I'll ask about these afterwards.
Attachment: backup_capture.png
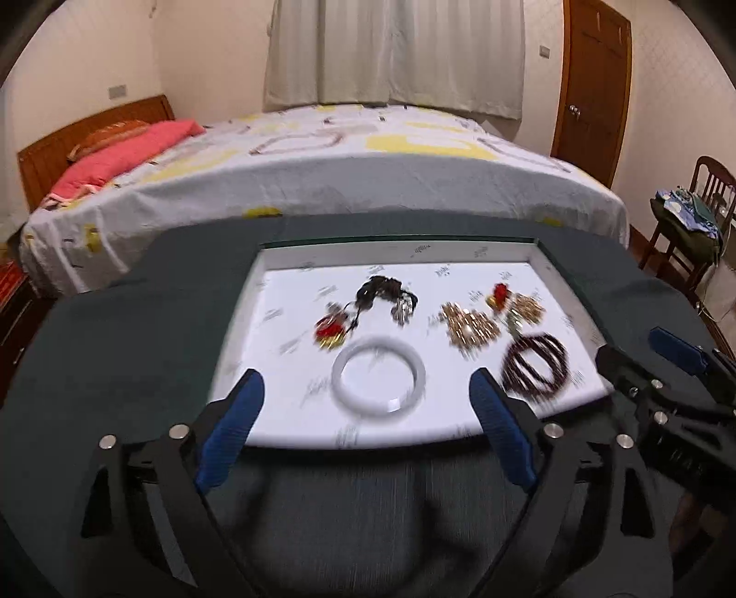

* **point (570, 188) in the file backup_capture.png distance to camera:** 17.4 in.
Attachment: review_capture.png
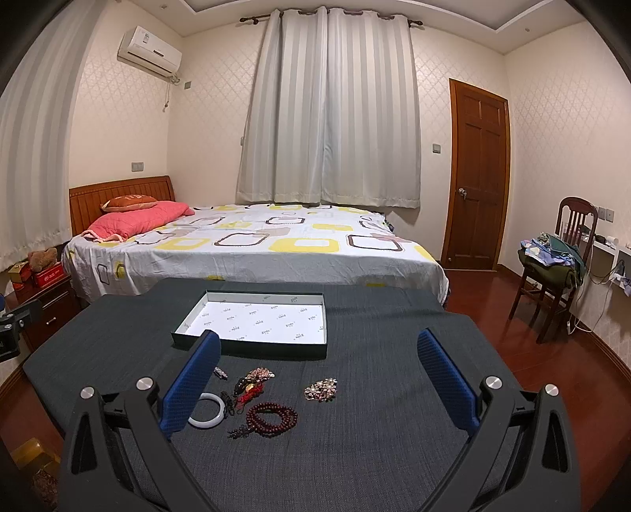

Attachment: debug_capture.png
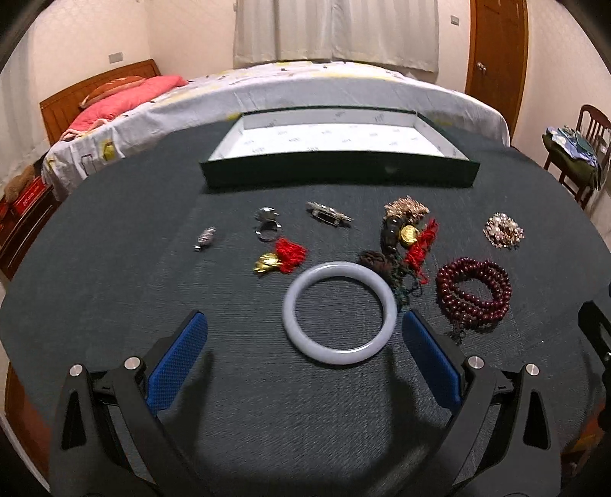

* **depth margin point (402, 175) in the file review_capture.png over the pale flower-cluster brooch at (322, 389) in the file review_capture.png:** 63.8 in.
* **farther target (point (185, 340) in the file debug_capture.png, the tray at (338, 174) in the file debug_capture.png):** The tray at (338, 174) in the file debug_capture.png.
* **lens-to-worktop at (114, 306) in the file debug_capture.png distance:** 5.7 in.
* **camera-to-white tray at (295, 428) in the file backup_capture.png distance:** 6.9 in.
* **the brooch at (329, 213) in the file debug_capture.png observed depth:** 7.6 in.
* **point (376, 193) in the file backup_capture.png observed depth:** 18.4 in.
